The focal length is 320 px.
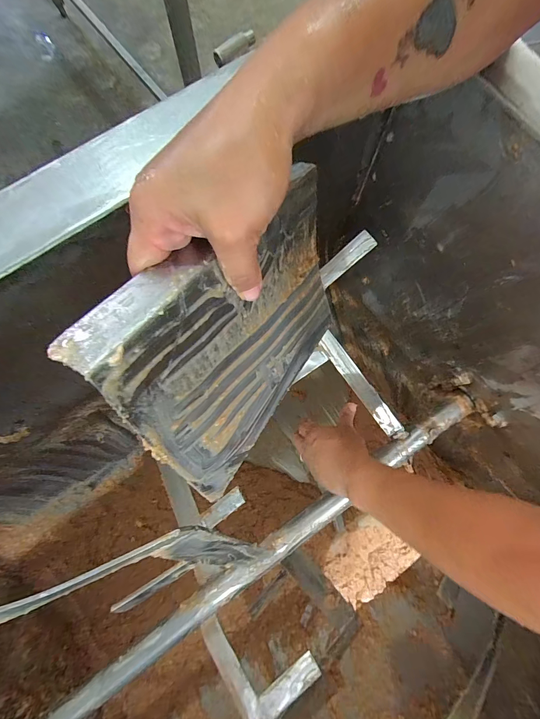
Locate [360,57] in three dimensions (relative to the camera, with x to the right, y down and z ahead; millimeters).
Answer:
(45, -150, 161)

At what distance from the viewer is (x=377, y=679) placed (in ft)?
1.693

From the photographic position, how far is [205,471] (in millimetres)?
228

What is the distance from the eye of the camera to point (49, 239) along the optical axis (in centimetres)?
19.6

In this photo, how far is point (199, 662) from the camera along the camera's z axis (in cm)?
62.5

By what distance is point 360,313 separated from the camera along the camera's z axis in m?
0.601

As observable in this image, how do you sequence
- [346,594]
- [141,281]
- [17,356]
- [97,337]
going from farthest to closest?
1. [346,594]
2. [17,356]
3. [141,281]
4. [97,337]

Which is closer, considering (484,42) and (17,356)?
(484,42)

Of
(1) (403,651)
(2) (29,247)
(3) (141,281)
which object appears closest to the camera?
(3) (141,281)

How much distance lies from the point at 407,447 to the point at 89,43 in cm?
213.1

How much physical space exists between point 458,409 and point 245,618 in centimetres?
55.8

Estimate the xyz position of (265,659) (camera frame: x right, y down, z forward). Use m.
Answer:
(-0.008, 0.557, 0.603)

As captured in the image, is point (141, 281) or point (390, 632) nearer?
point (141, 281)

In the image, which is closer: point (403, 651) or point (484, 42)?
point (484, 42)

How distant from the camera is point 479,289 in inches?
13.22

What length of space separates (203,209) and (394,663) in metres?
0.706

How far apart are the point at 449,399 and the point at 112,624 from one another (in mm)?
769

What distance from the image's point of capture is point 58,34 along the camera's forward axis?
1403mm

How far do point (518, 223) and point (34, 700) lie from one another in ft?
3.012

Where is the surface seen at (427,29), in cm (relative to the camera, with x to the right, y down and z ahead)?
(8.3, -17.4, 17.1)

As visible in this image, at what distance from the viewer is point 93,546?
66.8 centimetres

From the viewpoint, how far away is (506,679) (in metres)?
0.431

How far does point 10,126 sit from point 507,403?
5.769 ft
